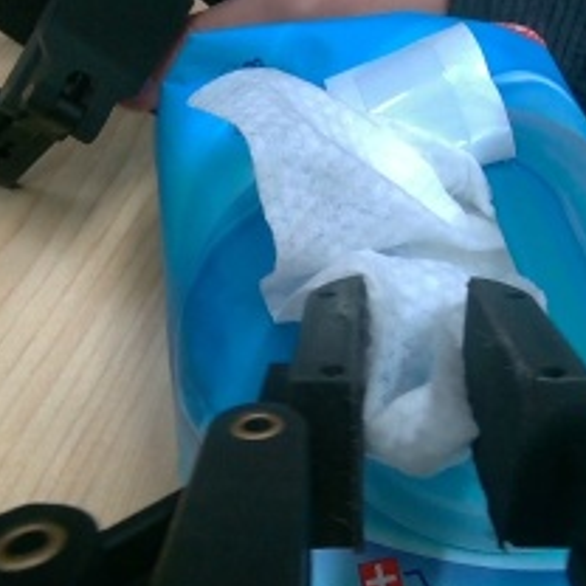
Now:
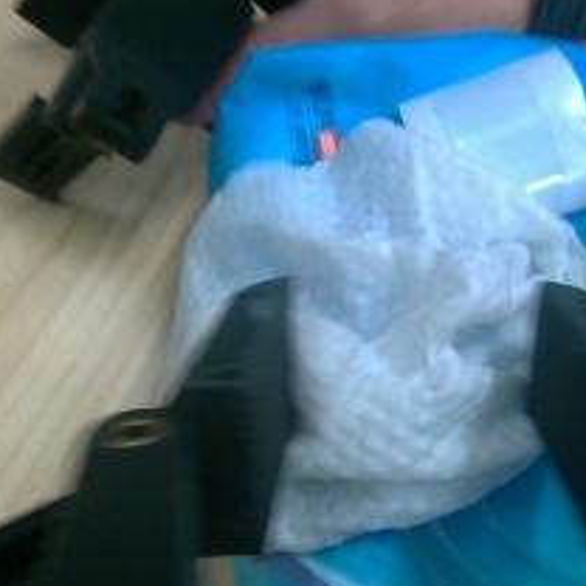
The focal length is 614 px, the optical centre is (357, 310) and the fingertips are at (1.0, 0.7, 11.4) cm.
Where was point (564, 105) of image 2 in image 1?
[468, 72]
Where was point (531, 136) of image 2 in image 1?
[440, 102]
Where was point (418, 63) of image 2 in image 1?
[343, 41]
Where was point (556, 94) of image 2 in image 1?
[461, 63]
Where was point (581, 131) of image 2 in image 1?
[482, 93]
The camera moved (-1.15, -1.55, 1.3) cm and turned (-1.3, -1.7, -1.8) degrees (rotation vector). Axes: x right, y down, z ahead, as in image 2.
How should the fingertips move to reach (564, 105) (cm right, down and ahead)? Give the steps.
Match in image 1: (468, 72)
Lens distortion: small
With the camera's turn undone = (468, 72) rotated by (1.3, 1.7, 1.8) degrees = (496, 58)
Disparity in x = 496 − 564 = -68 px
Pixels from centre = 496 − 357 = 139 px
Depth = (focal length × move right − pixels from centre × move ahead) / disparity = (614 × (-1.15) − 139 × 1.3) / (-68) = (-706.1 − 180.7) / (-68) = -886.8 / (-68) = 13.0 cm
Right of the camera = (x − centre x) × depth / focal length = (564 − 357) × 13.0 / 614 = 4.4 cm
Down from the camera = (y − centre y) × depth / focal length = (105 − 310) × 13.0 / 614 = -4.3 cm
From the fingertips = (right, down, depth) − fingertips = (4.4, -4.3, 13.0) − (1.0, 0.7, 11.4) = (3.4, -5.0, 1.6) cm
Between the fingers? no
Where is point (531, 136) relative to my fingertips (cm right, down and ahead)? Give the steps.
Match in image 1: (440, 102)
Lens distortion: small
With the camera's turn undone = (440, 102) rotated by (1.3, 1.7, 1.8) degrees = (466, 88)
Disparity in x = 466 − 531 = -65 px
Pixels from centre = 466 − 357 = 109 px
Depth = (focal length × move right − pixels from centre × move ahead) / disparity = (614 × (-1.15) − 109 × 1.3) / (-65) = (-706.1 − 141.7) / (-65) = -847.8 / (-65) = 13.0 cm
Right of the camera = (x − centre x) × depth / focal length = (531 − 357) × 13.0 / 614 = 3.7 cm
Down from the camera = (y − centre y) × depth / focal length = (136 − 310) × 13.0 / 614 = -3.7 cm
From the fingertips = (right, down, depth) − fingertips = (3.7, -3.7, 13.0) − (1.0, 0.7, 11.4) = (2.7, -4.4, 1.6) cm
Between the fingers? no
